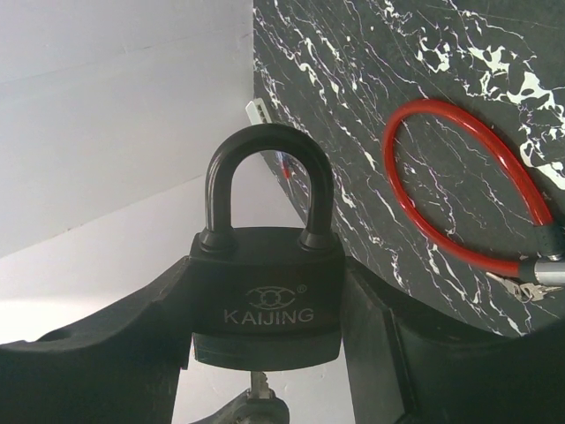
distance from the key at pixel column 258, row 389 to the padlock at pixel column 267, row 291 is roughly 7.3 centimetres
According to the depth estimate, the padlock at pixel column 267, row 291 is 12.9 centimetres from the camera.
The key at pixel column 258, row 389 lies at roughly 17.6 centimetres from the camera.
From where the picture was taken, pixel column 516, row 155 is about 31.4 centimetres away.
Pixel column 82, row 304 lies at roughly 84.2 centimetres from the camera.
